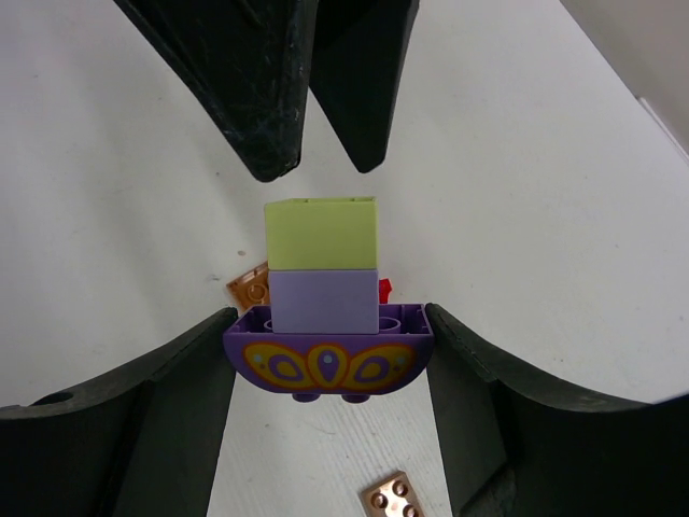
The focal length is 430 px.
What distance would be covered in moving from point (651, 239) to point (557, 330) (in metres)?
0.16

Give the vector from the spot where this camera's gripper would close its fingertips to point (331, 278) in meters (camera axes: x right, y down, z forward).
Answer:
(0.001, -0.014, -0.028)

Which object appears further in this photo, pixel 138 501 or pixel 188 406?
pixel 188 406

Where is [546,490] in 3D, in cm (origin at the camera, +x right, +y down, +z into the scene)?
(2.9, 3.4, 6.2)

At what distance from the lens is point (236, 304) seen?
30.4 centimetres

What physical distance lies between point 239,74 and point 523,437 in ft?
0.32

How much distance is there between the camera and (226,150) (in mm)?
347

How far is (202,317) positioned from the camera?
29.6 cm

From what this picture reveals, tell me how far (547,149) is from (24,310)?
1.527 ft

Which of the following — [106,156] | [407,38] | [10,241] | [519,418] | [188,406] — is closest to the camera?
[519,418]

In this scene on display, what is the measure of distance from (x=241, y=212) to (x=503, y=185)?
24.1 centimetres

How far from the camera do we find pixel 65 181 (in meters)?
0.31

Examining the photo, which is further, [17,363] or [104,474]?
[17,363]

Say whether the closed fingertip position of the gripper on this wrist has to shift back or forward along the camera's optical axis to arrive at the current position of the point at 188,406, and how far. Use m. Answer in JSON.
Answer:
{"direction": "back", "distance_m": 0.050}

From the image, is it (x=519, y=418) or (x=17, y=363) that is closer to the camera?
(x=519, y=418)

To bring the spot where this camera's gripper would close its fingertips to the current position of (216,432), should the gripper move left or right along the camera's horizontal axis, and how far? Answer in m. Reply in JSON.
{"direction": "left", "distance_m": 0.031}

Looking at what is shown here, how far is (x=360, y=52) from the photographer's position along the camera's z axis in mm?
187

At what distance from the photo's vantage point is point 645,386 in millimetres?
356

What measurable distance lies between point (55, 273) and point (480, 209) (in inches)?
13.27

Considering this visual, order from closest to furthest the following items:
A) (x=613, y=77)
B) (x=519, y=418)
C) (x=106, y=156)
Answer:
(x=519, y=418) → (x=106, y=156) → (x=613, y=77)

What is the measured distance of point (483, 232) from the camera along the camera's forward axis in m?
0.38

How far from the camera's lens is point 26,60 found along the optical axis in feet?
1.10

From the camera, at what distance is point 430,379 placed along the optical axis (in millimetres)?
138

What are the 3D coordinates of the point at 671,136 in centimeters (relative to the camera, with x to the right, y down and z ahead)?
(37.5, -14.5, 48.6)

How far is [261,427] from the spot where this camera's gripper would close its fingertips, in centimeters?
16.6

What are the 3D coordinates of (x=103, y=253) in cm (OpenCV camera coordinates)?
(-17.0, -0.6, 29.6)

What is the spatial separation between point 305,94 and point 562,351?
13.04 inches
